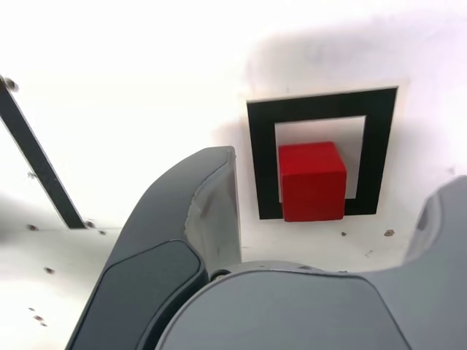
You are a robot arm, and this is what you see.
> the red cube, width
roughly 4.0 centimetres
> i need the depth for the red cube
roughly 18.0 centimetres
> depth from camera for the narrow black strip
roughly 24.0 centimetres
